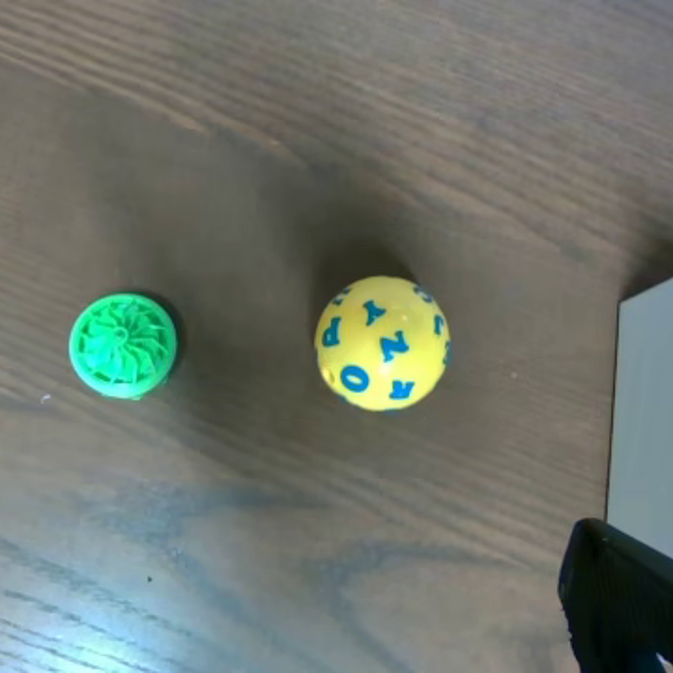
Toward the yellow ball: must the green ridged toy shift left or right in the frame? right
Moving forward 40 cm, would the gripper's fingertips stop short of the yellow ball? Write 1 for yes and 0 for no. 0
